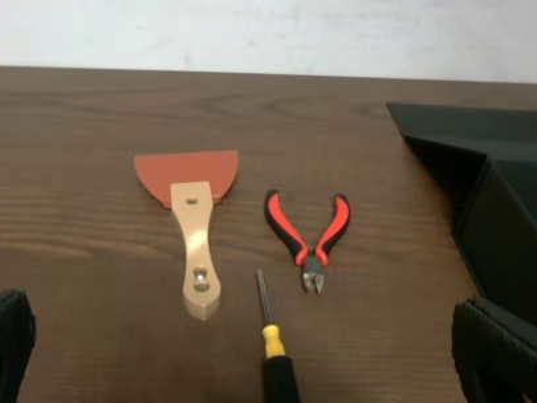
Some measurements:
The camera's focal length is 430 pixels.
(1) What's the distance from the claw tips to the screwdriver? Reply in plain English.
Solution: Distance from the claw tips to the screwdriver is estimated at 168 mm.
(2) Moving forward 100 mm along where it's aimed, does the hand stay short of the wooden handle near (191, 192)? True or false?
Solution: true
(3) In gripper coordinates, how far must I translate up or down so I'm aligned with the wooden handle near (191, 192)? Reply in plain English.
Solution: The up/down move of the end effector in its own frame that lines it up with the wooden handle near (191, 192) is 110 mm down.
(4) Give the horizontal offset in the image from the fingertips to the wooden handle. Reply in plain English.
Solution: Relative to the jaws, the side-to-side position of the wooden handle is 46 mm left.
